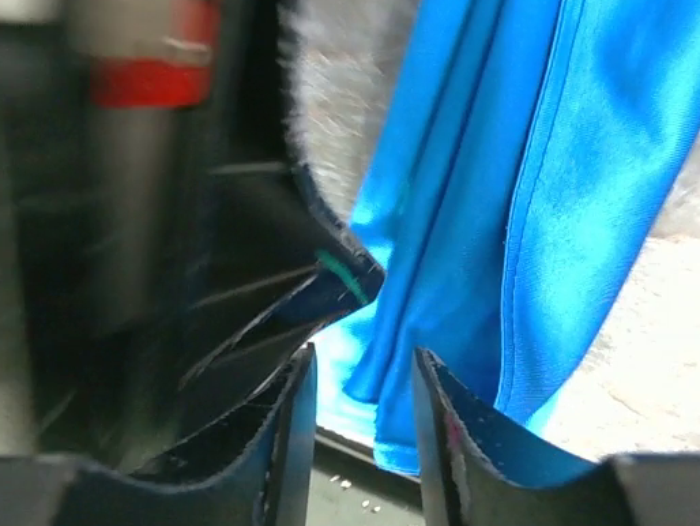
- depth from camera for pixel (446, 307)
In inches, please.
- 6.7in
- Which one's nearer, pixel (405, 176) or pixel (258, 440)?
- pixel (258, 440)
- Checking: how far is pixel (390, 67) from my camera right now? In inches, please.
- 6.6in
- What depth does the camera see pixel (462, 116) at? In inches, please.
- 6.0in
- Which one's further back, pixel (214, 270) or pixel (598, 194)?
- pixel (598, 194)
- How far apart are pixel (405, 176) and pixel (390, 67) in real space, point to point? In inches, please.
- 1.4in
